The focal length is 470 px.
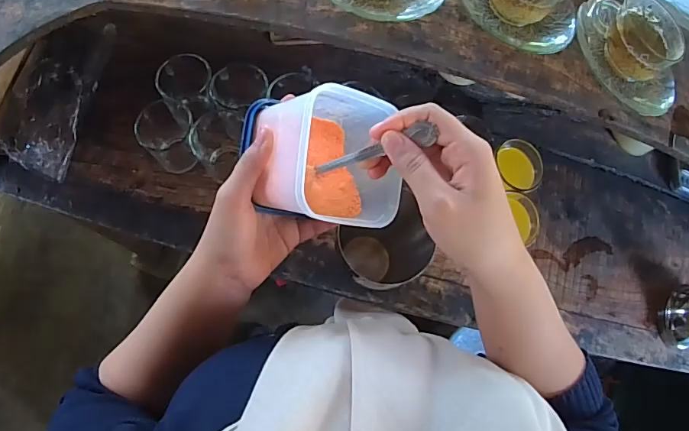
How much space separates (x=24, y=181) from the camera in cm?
47.7

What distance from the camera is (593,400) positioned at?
32.3 centimetres

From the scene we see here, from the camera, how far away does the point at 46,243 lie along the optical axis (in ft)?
4.153

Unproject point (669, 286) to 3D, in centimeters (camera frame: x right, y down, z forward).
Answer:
(46.6, 10.0, 53.9)

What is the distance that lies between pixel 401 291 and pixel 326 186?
0.205 meters

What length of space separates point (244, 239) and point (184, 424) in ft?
0.452

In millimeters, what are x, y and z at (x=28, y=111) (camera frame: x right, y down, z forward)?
(-378, -128, 464)

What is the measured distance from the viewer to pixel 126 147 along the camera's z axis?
51.2 centimetres

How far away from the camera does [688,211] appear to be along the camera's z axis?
22.52 inches

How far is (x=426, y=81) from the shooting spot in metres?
0.582

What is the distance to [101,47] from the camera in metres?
0.518

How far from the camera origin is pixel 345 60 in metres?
0.586

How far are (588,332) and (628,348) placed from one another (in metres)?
0.077

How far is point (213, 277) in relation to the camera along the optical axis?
329 millimetres

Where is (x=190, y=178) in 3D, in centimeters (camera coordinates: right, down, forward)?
(-17.3, -4.2, 50.9)
